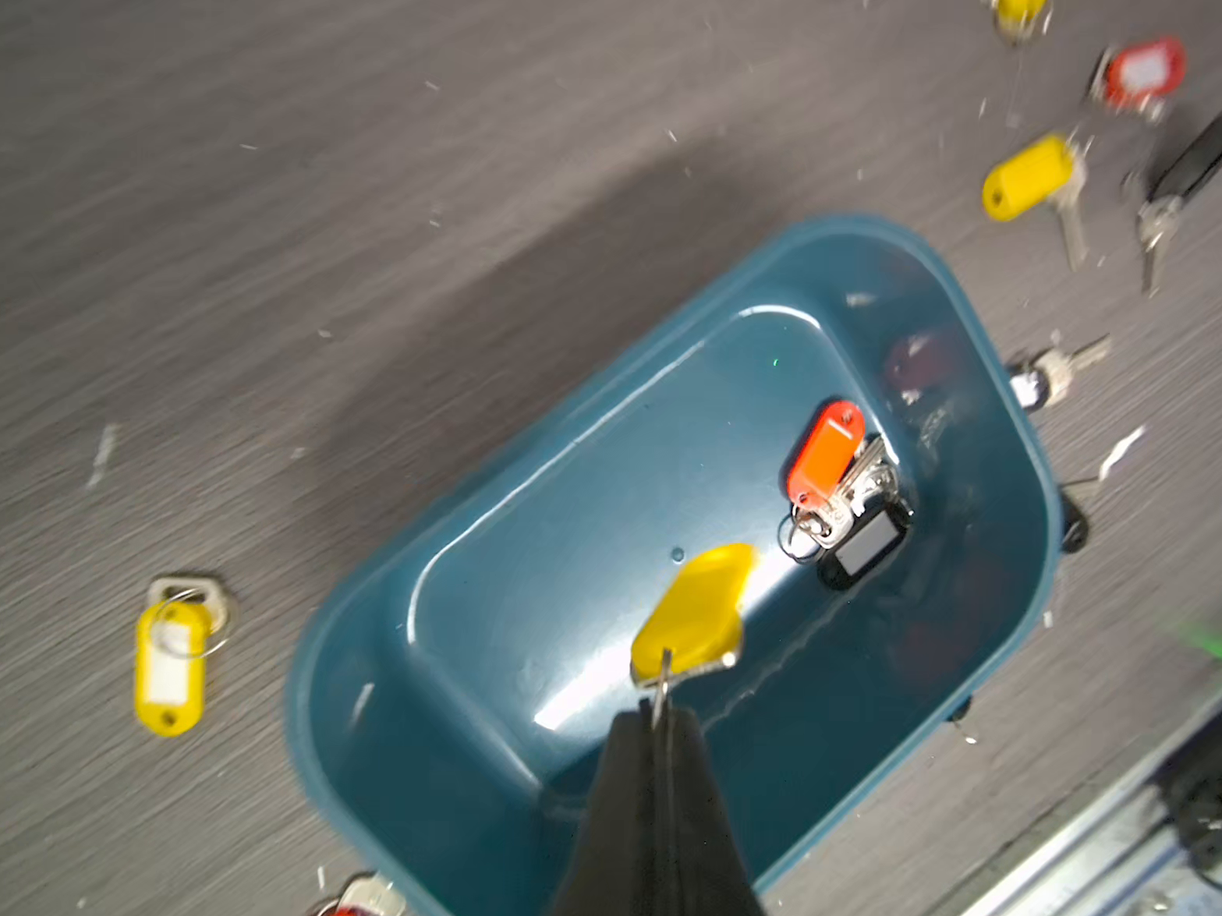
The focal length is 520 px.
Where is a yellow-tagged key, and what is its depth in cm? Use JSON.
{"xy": [174, 626], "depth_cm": 18.7}
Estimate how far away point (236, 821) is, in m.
0.202
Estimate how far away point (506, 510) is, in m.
0.207
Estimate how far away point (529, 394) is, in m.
0.210
